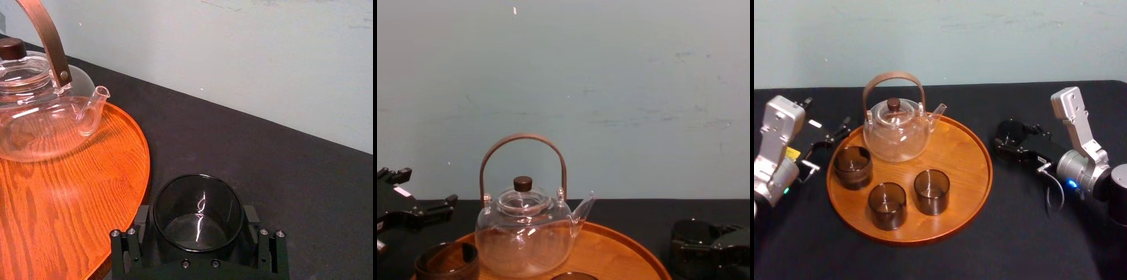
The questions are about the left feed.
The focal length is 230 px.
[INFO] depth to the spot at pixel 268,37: 30.4 cm
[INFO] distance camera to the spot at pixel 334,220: 23.3 cm
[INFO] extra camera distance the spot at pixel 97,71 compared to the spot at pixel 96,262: 29.9 cm
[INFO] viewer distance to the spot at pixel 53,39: 21.6 cm
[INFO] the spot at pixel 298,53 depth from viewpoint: 29.8 cm
